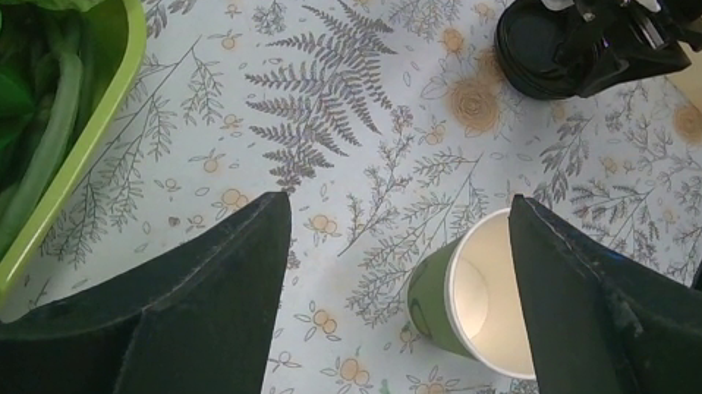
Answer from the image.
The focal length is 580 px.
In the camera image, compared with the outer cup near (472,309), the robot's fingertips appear higher.
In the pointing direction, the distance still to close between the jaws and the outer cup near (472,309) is 8 centimetres.
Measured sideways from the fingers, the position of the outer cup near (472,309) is 5 centimetres to the right.
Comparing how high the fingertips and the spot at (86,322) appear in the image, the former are higher.
